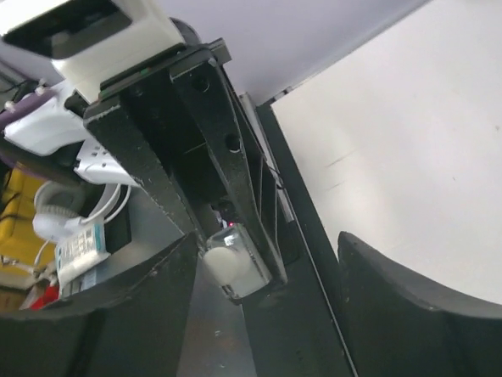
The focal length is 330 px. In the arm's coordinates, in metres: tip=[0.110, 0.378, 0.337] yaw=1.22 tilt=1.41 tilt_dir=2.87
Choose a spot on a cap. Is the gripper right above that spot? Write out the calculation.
Cap: at (220, 263)
Going straight down, the gripper lands at: (395, 330)
Error right in the image ≈ -0.020 m
Error up in the image ≈ -0.009 m (measured in the arm's xy plane; from this camera angle, the point appears above the landing spot)
Image right, in the arm's axes = (cos(yaw), sin(yaw)) = (cos(1.22), sin(1.22)) = (0.344, 0.939)
Image up, in the arm's axes = (-sin(yaw), cos(yaw)) = (-0.939, 0.344)
Move = error right × image right + error up × image up = -0.020 × (0.344, 0.939) + (-0.009) × (-0.939, 0.344) = (0.002, -0.022) m
New position = tip + move = (0.110, 0.378) + (0.002, -0.022) = (0.112, 0.356) m
Distance to move = √(0.002² + (-0.022)²) = 0.022 m
Lined up (within 0.02 m)? 0.022 ≥ 0.02, so no
